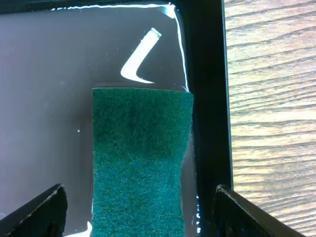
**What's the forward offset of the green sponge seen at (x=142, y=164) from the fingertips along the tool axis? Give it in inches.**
About 1.0 in.

